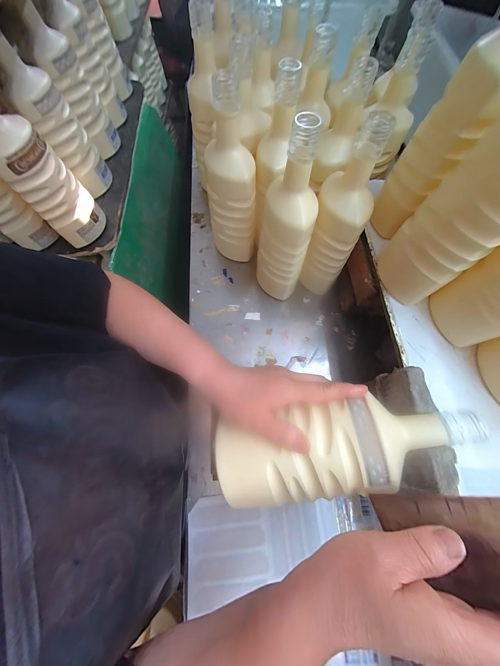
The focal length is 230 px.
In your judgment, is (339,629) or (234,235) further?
(234,235)

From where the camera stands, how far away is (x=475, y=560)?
0.149 m

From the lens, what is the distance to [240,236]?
0.410 meters

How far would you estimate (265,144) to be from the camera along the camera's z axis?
0.339 m

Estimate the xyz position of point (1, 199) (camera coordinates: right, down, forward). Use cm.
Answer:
(-39.7, -21.3, 36.7)

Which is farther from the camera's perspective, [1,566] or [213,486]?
[213,486]

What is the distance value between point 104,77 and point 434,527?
882mm

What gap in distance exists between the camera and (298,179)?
0.914 ft

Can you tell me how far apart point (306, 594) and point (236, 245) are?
0.444 meters

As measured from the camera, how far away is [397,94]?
0.331 m

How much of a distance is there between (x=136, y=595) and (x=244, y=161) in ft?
1.539

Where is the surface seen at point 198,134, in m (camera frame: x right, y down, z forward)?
(-0.096, -0.368, 0.426)

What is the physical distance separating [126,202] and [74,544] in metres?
0.581

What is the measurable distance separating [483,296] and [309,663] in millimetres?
337

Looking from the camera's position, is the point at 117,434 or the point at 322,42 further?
the point at 322,42

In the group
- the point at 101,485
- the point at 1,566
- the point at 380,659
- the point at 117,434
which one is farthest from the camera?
the point at 380,659

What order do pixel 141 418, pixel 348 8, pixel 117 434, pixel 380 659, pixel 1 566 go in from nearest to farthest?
1. pixel 1 566
2. pixel 117 434
3. pixel 141 418
4. pixel 380 659
5. pixel 348 8

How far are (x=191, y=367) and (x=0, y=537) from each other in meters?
0.169

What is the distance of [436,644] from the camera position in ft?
0.407

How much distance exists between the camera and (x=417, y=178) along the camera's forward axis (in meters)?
0.278

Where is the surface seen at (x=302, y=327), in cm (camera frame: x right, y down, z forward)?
(9.8, -1.1, 42.6)

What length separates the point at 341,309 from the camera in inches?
17.10

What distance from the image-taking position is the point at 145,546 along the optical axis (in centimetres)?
20.3
